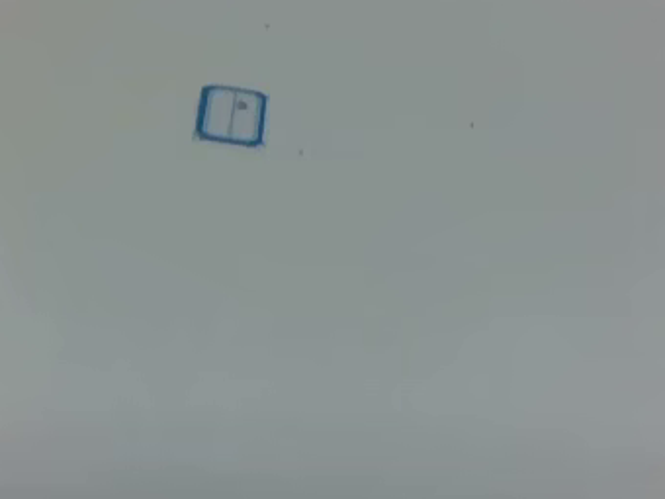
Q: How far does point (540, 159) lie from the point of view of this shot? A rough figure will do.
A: Around 0.50 meters.
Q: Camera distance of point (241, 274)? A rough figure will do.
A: Approximately 0.39 meters.
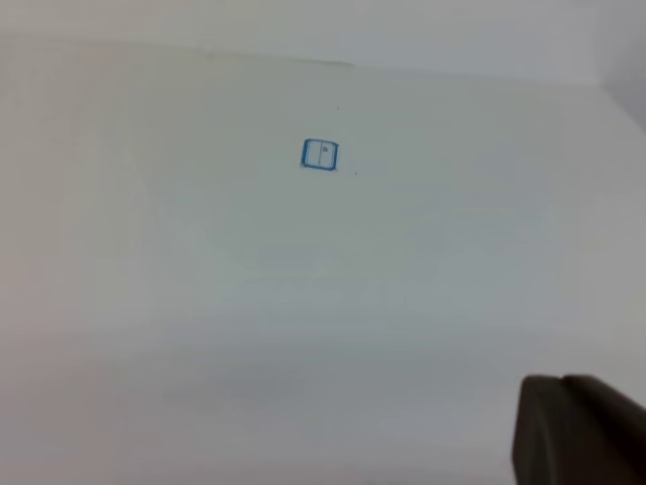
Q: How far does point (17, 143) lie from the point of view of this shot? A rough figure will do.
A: Around 0.41 meters.
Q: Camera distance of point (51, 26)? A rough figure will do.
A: Approximately 0.53 meters.
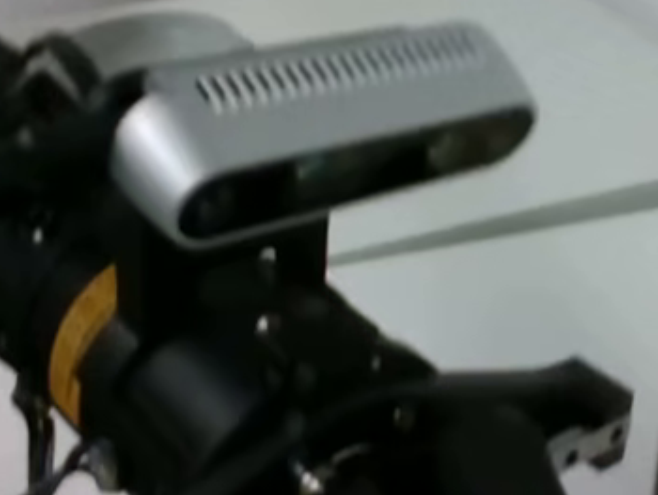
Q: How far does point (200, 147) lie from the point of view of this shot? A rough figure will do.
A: Around 0.22 meters.
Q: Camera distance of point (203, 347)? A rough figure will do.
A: Approximately 0.26 meters.
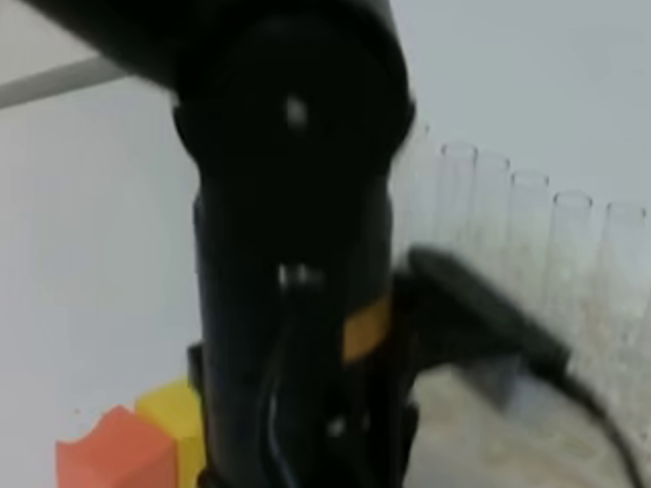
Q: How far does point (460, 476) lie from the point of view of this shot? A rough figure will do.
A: Around 0.58 meters.
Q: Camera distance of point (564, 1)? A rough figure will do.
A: Approximately 0.75 meters.
